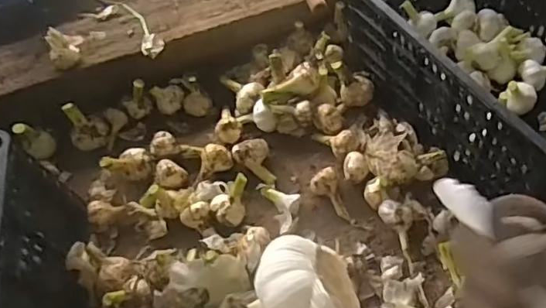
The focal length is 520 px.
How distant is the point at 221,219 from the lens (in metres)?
0.82

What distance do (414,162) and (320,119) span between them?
185mm

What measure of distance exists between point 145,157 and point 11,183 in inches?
8.95

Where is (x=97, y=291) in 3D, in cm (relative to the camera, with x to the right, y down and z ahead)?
(-26.5, 21.0, 82.6)

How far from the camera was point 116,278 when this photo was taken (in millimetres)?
793

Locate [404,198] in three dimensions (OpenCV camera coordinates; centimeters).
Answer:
(21.2, 7.2, 82.1)

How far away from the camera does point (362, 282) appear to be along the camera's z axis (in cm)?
75.8

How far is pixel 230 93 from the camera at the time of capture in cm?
99.6

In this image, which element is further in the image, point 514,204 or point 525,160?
point 525,160

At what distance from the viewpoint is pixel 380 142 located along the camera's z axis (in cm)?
85.0

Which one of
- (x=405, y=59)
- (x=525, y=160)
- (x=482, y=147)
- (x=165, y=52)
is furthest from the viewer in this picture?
(x=165, y=52)

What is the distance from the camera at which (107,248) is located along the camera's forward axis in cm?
88.5

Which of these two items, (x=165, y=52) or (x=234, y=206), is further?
(x=165, y=52)

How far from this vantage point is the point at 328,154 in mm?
903

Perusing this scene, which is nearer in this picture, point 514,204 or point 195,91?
point 514,204

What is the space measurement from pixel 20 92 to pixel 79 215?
0.938 feet

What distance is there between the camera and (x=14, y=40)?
3.544 ft

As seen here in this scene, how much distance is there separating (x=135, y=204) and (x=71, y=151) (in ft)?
0.76

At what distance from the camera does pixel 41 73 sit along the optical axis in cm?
99.0

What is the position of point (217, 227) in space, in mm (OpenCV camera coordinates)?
(-85, 117, 835)

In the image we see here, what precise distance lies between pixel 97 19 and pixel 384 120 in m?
0.57

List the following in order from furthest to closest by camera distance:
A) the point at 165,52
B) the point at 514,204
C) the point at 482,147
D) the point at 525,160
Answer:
the point at 165,52
the point at 482,147
the point at 525,160
the point at 514,204
